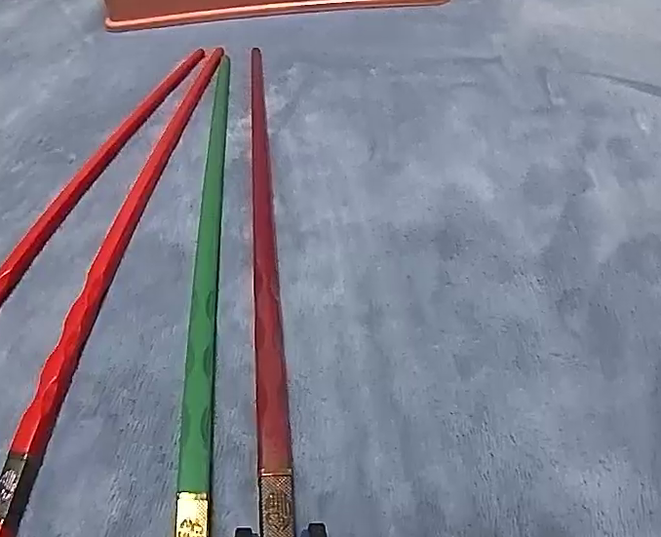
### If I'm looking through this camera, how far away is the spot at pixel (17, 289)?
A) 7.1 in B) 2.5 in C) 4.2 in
A)

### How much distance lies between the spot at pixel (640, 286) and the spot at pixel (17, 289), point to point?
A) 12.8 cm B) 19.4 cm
B)

